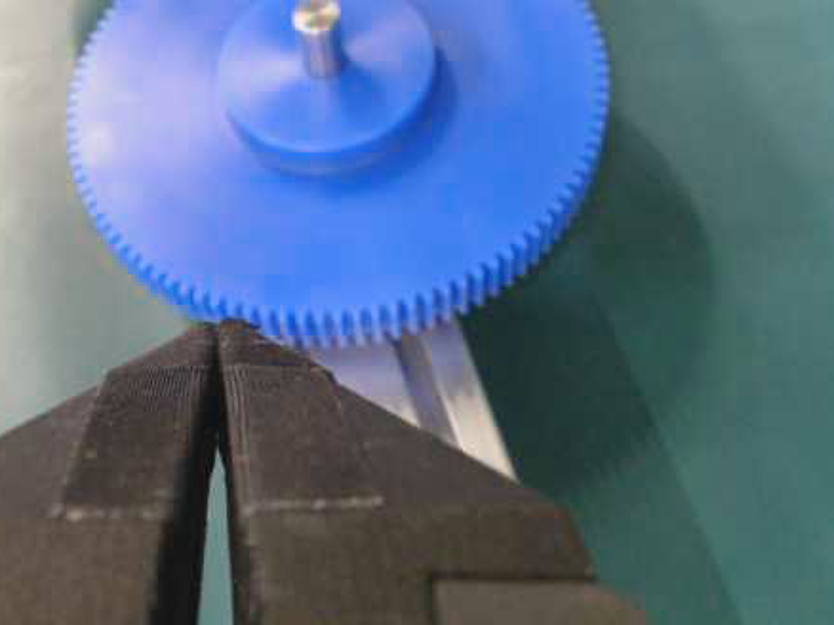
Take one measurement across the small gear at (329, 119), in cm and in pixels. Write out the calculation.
Real span ≈ 14.5 cm
Edge pixels: (69, 119), (604, 119)
Span in pixels = 604 - 69 = 535 px
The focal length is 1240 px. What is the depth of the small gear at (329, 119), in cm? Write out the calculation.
Distance from the camera = focal length * real span / span in pixels = 1240 * 14.5 / 535 = 33.6 cm
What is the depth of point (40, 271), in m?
0.391
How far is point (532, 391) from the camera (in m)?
0.344
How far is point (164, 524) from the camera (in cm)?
11.0
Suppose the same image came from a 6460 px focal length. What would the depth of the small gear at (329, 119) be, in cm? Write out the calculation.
Distance from the camera = focal length * real span / span in pixels = 6460 * 14.5 / 535 = 175.1 cm
